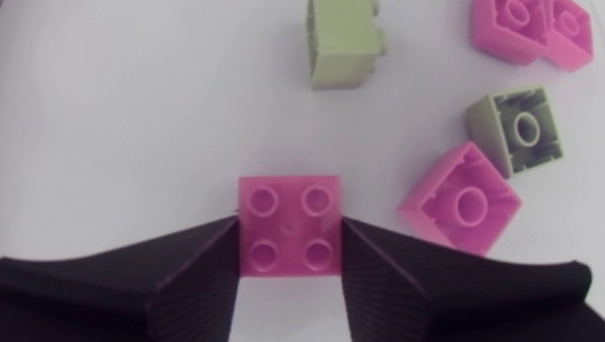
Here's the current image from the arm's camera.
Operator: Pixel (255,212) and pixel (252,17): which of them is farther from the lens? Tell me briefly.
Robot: pixel (252,17)
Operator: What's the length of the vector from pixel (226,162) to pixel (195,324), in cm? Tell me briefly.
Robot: roughly 7.2 cm
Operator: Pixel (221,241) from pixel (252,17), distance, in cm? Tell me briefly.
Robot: Estimated: 9.6 cm.
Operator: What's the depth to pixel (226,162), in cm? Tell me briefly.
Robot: 12.4 cm, roughly.
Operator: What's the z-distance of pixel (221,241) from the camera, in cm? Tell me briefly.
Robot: It's roughly 7.9 cm from the lens.
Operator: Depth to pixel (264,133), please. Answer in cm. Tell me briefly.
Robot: It's roughly 12.6 cm from the lens.
